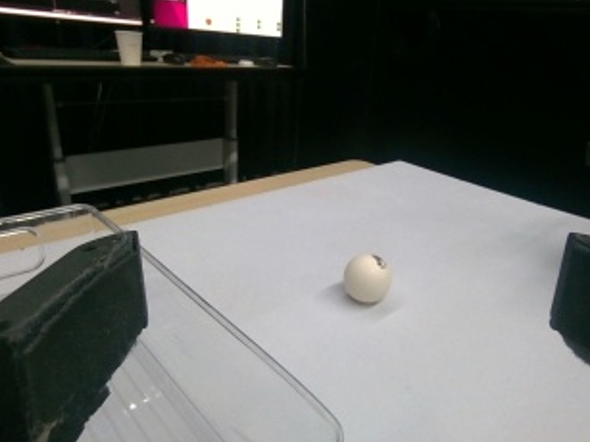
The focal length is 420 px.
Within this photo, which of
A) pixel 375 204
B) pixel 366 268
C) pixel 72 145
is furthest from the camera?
pixel 72 145

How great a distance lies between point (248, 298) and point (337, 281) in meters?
0.09

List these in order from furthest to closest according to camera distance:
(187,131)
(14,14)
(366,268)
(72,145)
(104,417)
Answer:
(187,131) → (72,145) → (14,14) → (366,268) → (104,417)

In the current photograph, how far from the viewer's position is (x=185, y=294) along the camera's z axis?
222 millimetres

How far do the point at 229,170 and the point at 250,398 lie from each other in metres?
2.03

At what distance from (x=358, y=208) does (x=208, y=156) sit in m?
1.77

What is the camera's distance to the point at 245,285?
374mm

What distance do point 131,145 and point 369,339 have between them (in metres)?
1.88

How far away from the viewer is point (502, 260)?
0.44m

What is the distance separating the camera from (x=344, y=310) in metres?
0.35

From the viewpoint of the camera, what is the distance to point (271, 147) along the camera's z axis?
2.75 m

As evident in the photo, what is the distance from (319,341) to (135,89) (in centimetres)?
184.8

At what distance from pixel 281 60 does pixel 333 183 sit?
1775 millimetres

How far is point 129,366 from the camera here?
280mm

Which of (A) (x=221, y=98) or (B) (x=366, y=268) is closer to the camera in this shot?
(B) (x=366, y=268)

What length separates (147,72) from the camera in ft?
4.02

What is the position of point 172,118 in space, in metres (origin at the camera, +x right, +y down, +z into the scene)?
(-0.591, -0.496, 2.032)

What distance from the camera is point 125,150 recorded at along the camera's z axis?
6.255 feet

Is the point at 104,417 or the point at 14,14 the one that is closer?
the point at 104,417

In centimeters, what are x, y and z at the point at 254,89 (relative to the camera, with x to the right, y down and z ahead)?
(-23.7, -78.3, 248.7)

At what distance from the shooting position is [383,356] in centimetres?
30.1

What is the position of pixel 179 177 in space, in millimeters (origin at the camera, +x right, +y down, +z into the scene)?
(-666, -251, 2449)

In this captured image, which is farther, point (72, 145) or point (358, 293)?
point (72, 145)
